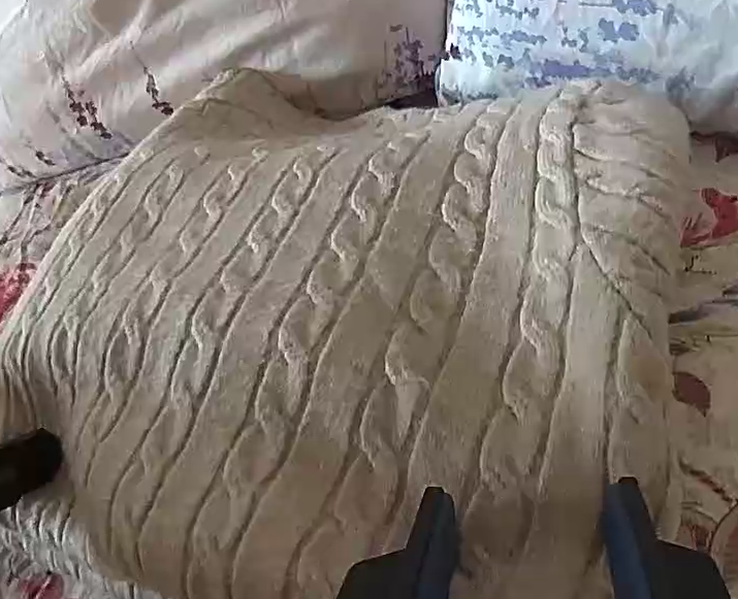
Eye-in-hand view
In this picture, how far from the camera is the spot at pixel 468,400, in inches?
around 5.2 inches
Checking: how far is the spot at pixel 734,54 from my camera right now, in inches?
around 8.1 inches
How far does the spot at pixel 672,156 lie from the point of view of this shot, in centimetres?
around 15.8 centimetres
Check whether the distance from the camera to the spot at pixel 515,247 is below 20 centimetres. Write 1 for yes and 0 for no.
1
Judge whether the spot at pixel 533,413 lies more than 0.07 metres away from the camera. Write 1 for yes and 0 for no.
1
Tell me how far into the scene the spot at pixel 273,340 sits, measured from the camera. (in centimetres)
around 15.6 centimetres
